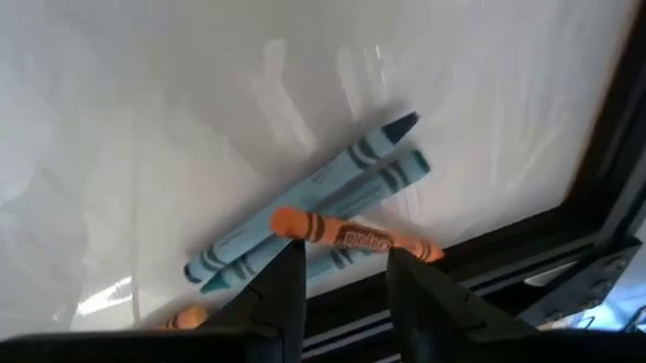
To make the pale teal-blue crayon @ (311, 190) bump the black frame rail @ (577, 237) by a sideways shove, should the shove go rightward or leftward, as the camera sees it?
rightward
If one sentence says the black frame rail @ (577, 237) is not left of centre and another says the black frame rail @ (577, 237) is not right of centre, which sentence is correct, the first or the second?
the first
